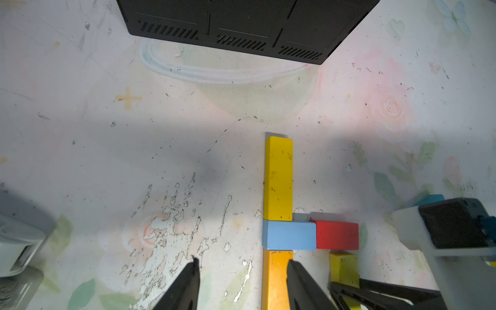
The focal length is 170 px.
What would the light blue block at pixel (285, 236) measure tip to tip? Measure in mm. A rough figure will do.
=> 62 mm
